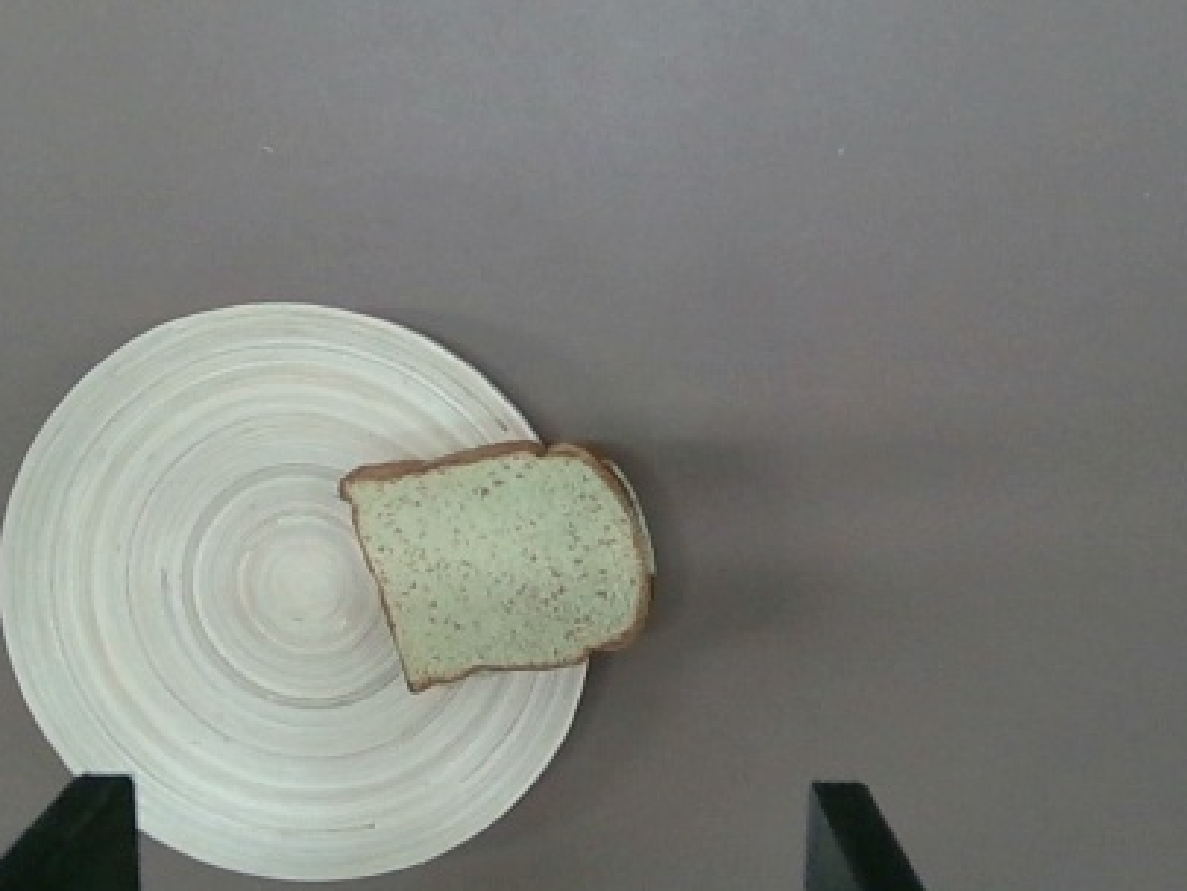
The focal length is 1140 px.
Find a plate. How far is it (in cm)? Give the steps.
Pixel: (197, 637)
Edge pixels: (220, 312), (344, 876)
Span in pixels = √((344 − 220)² + (876 − 312)²) = 577 px
Physical span ≈ 30.3 cm
Depth = focal length × physical span ÷ span in pixels = 1140 × 30.3 ÷ 577 = 59.9 cm
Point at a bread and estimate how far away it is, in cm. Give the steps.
Pixel: (511, 549)
Edge pixels: (483, 450), (521, 669)
Span in pixels = √((521 − 483)² + (669 − 450)²) = 222 px
Physical span ≈ 11.0 cm
Depth = focal length × physical span ÷ span in pixels = 1140 × 11.0 ÷ 222 = 56.5 cm
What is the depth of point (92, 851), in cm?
13.6
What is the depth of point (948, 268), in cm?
55.2
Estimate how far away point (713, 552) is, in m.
0.584
